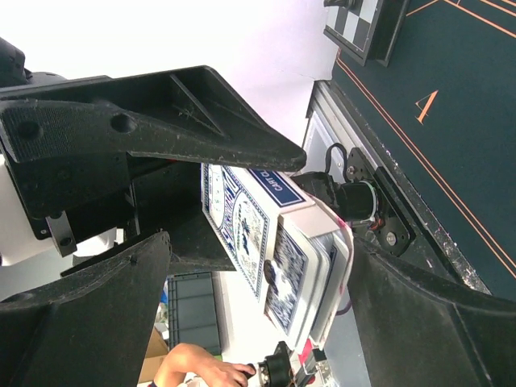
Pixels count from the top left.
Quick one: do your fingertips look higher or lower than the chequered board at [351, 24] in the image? lower
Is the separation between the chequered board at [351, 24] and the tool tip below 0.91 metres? yes
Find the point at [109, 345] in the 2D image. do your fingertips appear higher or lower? higher
